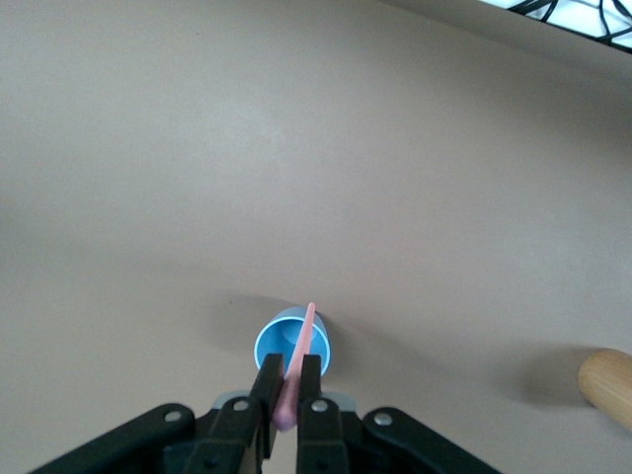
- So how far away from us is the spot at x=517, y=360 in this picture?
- The depth is 49.6 centimetres.
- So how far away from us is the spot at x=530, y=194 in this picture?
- The depth is 48.6 centimetres.
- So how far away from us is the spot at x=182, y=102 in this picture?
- The depth is 49.3 centimetres.
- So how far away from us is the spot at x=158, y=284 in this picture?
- The depth is 50.5 centimetres.
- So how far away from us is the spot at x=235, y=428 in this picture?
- The depth is 10.6 centimetres.
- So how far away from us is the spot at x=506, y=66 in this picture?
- The depth is 47.9 centimetres.
